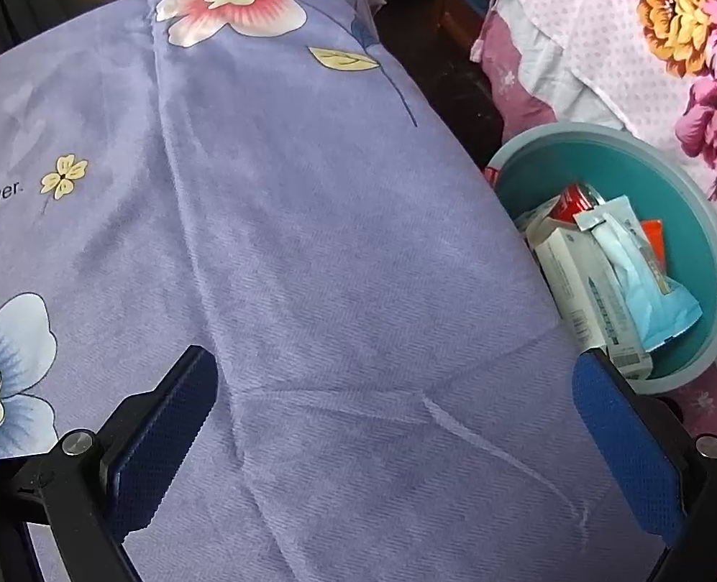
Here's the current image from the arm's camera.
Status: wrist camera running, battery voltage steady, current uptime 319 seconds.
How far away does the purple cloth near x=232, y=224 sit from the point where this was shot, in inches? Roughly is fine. 9
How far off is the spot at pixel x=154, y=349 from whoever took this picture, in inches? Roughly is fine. 8
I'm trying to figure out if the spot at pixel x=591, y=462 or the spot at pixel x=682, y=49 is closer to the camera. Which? spot at pixel x=591, y=462
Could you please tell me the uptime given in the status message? The reported uptime is 319 seconds.
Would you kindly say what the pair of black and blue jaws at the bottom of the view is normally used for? They are normally used for gripping and picking up objects.
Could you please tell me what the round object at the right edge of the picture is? A teal bin
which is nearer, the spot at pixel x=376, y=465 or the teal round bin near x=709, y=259 spot at pixel x=376, y=465
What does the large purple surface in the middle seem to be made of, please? It seems to be made of woven fabric.
